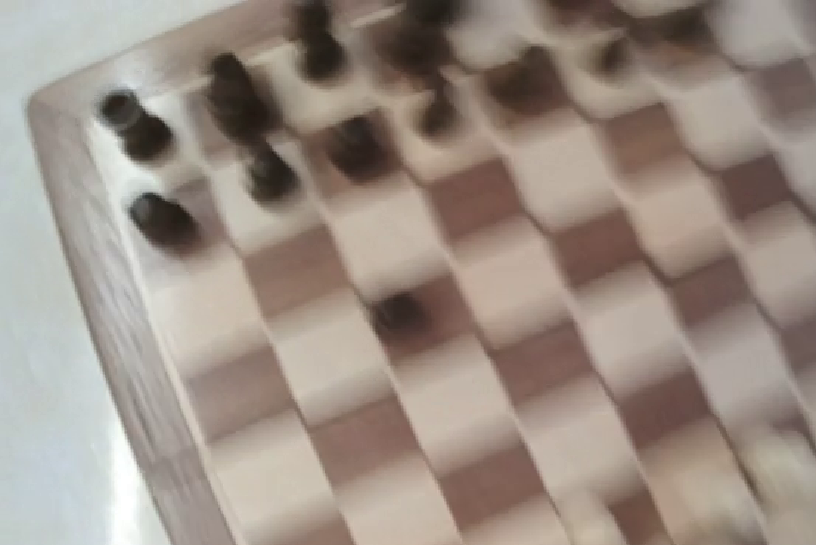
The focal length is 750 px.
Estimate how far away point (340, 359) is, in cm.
23.1
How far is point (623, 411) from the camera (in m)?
0.238
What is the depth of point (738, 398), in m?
0.241
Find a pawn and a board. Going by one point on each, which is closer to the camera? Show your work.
Pawn: pixel (158, 217), depth ≈ 21.2 cm
Board: pixel (647, 443), depth ≈ 23.8 cm
Comparison: 21.2 < 23.8
Closer to the camera: pawn
